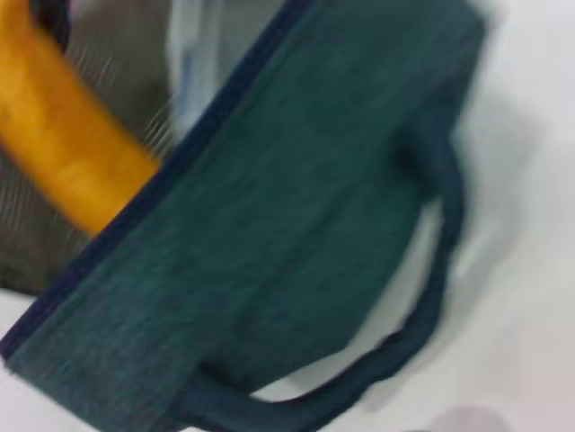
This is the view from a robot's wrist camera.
1. How far away does the point at (30, 401) sit from the point where this was shot?
Approx. 0.321 m
2. Looking at this photo, what's the depth of the point at (519, 377)?
Approx. 0.238 m
3. I want to know how far the point at (507, 70) is from the camera.
Approx. 0.316 m
4. How far is the point at (498, 209) from where the picture was taken?
Approx. 0.281 m
5. Guess how far the point at (528, 217) is from the lens.
Approx. 0.274 m
